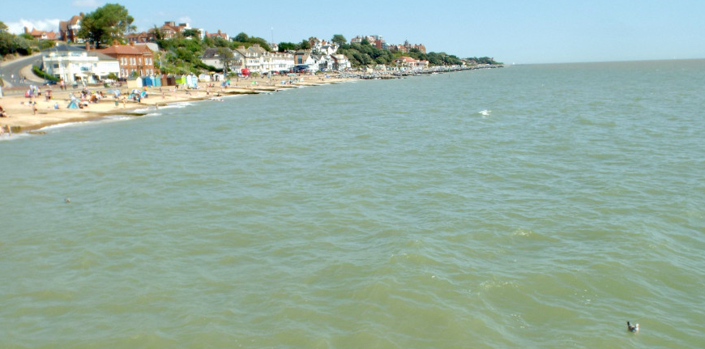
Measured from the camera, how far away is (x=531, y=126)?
116 ft

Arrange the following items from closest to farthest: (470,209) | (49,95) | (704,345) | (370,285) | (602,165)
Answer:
(704,345) < (370,285) < (470,209) < (602,165) < (49,95)

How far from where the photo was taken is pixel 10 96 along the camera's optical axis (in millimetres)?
53088

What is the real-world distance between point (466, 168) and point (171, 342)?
15.5 metres

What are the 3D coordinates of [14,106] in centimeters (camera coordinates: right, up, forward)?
(-2869, 581, 4604)

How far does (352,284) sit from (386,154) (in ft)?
51.3

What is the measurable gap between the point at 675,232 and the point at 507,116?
29.9m

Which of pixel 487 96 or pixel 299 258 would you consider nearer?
pixel 299 258

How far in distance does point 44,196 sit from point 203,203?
20.3ft

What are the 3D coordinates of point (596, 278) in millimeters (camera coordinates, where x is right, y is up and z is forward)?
(5285, -2261, 11250)

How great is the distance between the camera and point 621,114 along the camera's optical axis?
40176 millimetres

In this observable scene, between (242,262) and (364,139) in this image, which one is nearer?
(242,262)

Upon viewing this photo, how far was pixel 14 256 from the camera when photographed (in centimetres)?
1355

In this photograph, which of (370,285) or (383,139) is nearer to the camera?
(370,285)

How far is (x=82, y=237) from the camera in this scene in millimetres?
14787

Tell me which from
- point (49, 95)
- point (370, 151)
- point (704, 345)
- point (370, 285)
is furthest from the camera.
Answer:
point (49, 95)

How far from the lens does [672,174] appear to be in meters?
19.8

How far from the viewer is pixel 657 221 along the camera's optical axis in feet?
47.7

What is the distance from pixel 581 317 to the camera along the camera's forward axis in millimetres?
9772

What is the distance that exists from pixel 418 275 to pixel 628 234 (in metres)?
6.11

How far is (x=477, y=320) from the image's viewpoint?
9.78 meters

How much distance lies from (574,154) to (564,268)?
566 inches

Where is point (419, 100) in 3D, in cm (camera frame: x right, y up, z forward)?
(831, 914, 6501)
